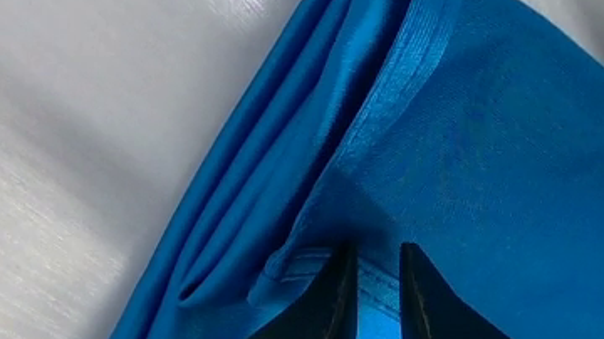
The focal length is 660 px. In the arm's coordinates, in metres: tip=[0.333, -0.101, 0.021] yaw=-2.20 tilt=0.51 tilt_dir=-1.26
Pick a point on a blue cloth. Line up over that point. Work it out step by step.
Blue cloth: pixel (416, 109)
Spot straight below the gripper: (372, 254)
Error right in the image ≈ 0.009 m
Error up in the image ≈ 0.035 m
Image right, in the arm's axes = (cos(yaw), sin(yaw)) = (cos(-2.20), sin(-2.20)) = (-0.589, -0.808)
Image up, in the arm's axes = (-sin(yaw), cos(yaw)) = (0.808, -0.589)
Move = error right · image right + error up · image up = 0.009 · (-0.589, -0.808) + 0.035 · (0.808, -0.589) = (0.023, -0.028) m
New position = tip + move = (0.333, -0.101) + (0.023, -0.028) = (0.356, -0.129) m
Distance to move = √(0.023² + (-0.028)²) = 0.036 m
Lined up already (within 0.02 m)? 0.036 ≥ 0.02, so no
